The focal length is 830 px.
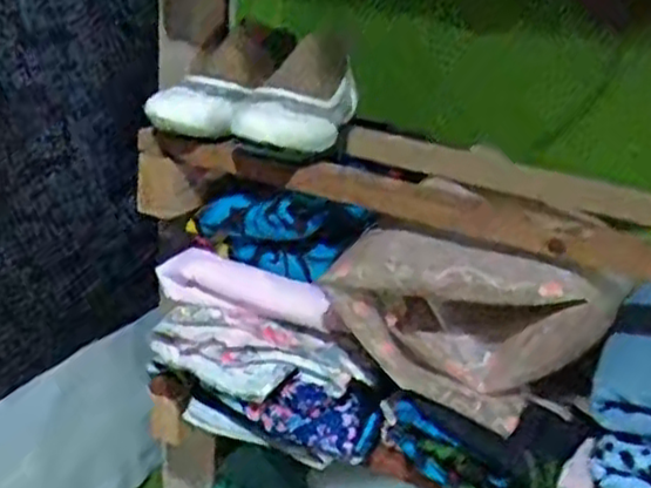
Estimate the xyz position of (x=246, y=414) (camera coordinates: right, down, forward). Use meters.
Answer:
(-0.069, 0.150, 0.728)

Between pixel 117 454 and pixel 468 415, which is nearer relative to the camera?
pixel 468 415

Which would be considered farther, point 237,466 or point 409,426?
point 237,466

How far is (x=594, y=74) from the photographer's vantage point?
2.155 ft

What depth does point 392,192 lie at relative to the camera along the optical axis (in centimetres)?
67.4

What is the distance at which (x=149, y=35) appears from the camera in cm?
81.7

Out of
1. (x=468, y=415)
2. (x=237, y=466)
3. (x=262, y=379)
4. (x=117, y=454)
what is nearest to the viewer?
(x=468, y=415)

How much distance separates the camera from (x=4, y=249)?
74.0 cm

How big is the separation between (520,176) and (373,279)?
0.303m

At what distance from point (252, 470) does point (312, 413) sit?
415 millimetres

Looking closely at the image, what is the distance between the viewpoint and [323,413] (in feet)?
2.336

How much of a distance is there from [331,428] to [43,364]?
0.958 feet

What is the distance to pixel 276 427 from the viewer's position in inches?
28.13

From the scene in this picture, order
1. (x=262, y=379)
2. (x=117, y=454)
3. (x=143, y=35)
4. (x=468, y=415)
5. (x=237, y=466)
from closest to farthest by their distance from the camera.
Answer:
(x=468, y=415) → (x=262, y=379) → (x=143, y=35) → (x=117, y=454) → (x=237, y=466)

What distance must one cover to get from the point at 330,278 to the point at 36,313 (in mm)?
309

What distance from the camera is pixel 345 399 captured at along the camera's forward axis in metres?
0.716

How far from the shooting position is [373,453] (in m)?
0.745

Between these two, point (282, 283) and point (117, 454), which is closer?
point (282, 283)

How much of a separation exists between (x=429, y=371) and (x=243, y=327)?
0.178m

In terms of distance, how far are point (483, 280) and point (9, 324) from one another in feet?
1.422

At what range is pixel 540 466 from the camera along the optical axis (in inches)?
25.32

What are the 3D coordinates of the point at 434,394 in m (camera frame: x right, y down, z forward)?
(0.087, 0.120, 0.658)

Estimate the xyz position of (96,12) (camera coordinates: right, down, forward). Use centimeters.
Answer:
(-21.2, -21.5, 77.2)
